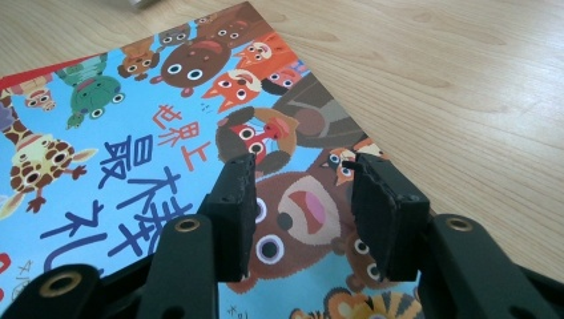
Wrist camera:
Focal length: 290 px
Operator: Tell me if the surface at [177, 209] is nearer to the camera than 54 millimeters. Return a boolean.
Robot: False
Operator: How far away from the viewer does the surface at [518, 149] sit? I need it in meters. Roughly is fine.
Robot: 0.15
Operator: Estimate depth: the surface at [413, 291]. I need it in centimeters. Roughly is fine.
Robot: 10
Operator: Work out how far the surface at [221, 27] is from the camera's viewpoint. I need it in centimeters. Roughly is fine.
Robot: 20
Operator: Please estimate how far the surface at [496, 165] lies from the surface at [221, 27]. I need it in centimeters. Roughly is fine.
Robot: 19
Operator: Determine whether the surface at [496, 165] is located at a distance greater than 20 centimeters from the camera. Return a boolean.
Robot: False
